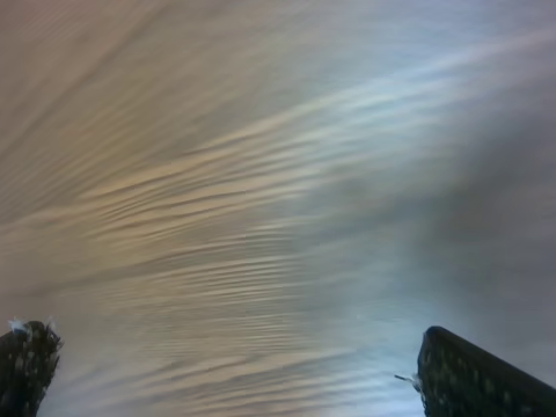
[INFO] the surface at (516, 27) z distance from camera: 7.7 inches
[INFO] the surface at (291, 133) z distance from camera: 9.6 inches
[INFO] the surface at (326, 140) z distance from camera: 9.4 inches
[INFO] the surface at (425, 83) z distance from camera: 8.4 inches
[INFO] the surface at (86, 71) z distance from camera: 11.6 inches
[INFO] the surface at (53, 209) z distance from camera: 13.3 inches
